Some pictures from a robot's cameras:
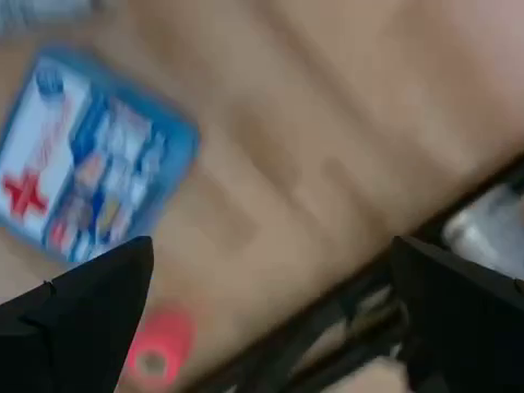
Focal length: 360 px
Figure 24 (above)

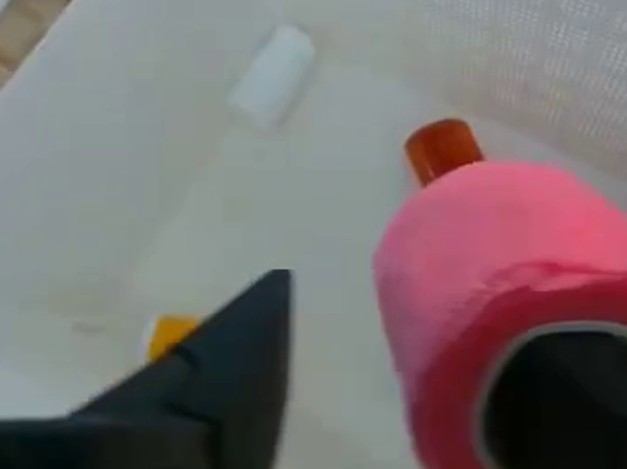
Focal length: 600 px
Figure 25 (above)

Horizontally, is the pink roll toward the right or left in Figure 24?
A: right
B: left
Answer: B
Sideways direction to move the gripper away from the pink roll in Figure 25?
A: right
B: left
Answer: B
